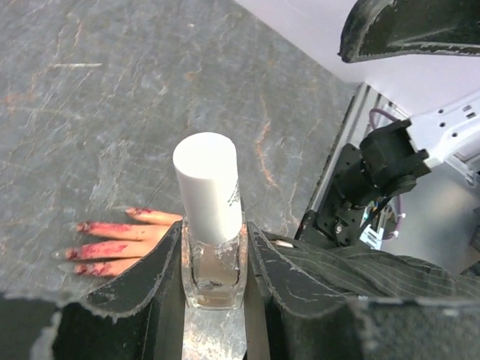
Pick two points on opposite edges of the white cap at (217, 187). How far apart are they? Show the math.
True size: about 1.5 cm
Edge pixels: (181, 191), (237, 185)
Apparent size = sqrt((237 - 181)^2 + (191 - 185)^2) = 56 px
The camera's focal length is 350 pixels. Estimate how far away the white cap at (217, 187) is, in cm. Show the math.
Depth = focal length * true size / apparent size = 350 * 1.5 / 56 = 9.4 cm
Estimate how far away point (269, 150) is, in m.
0.556
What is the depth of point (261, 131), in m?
0.569
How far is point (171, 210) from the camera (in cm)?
44.4
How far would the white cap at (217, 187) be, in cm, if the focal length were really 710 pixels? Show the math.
Depth = focal length * true size / apparent size = 710 * 1.5 / 56 = 19.0 cm
